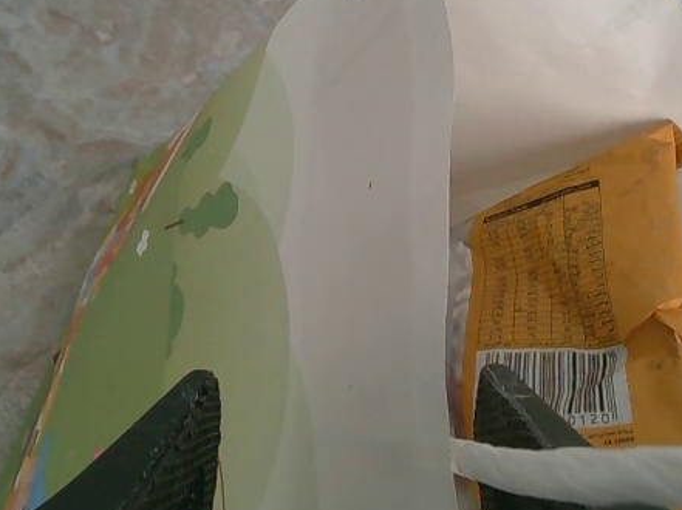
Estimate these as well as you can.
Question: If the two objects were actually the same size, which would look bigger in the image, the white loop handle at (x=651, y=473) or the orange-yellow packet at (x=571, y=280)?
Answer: The white loop handle.

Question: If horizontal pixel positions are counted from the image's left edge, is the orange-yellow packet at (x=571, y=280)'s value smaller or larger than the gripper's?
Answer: Larger.

